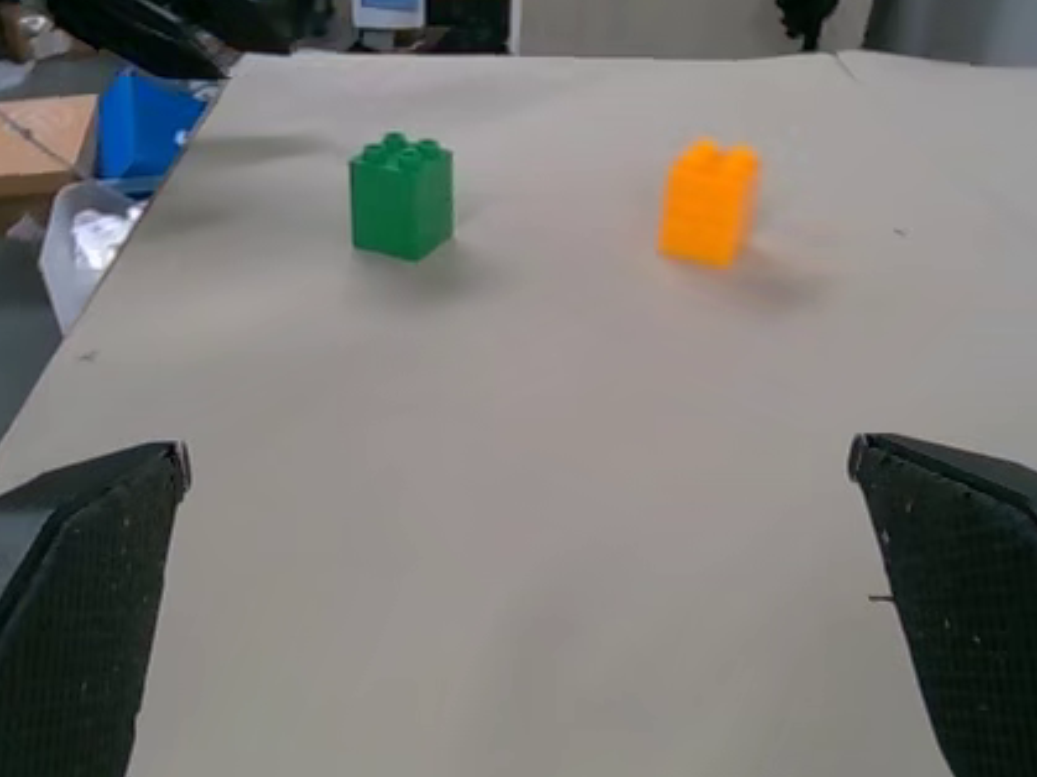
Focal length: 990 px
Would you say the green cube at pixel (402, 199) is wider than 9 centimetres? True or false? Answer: false
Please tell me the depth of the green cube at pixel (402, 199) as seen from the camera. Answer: 38.1 centimetres
